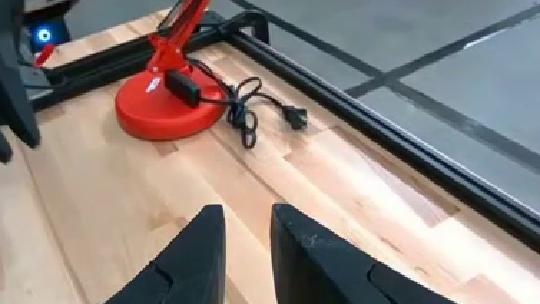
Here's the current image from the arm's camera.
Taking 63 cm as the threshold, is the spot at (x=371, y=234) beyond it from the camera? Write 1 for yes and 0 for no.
0
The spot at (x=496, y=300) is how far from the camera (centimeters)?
39.1 cm
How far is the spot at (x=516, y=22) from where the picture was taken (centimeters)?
258.5 cm
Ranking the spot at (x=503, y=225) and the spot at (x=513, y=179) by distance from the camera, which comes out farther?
the spot at (x=513, y=179)
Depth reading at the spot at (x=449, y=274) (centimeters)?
41.0 cm
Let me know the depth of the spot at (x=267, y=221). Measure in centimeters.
46.0 cm
